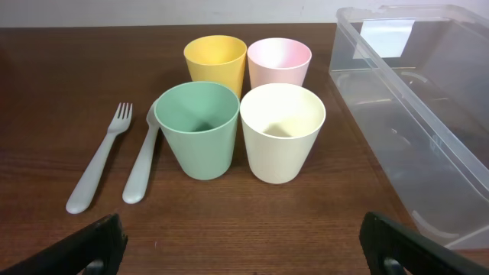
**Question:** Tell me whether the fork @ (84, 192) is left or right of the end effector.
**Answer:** left

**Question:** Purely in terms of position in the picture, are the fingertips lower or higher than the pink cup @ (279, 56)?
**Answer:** lower

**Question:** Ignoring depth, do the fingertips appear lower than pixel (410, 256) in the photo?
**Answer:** no

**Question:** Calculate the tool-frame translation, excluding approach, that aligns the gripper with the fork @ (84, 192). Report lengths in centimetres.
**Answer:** left: 16.5 centimetres, down: 8.8 centimetres

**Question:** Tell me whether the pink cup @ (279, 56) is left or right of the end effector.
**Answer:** right

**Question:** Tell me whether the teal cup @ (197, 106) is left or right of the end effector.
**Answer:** left

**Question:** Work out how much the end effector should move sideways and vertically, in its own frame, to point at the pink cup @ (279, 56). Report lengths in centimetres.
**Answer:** right: 4.5 centimetres, up: 2.5 centimetres

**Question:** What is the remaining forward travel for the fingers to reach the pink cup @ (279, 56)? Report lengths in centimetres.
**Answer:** 27.5 centimetres

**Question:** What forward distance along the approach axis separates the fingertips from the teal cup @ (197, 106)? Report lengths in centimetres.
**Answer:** 18.7 centimetres

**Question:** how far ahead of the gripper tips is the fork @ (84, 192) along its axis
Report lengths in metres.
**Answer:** 0.131 metres

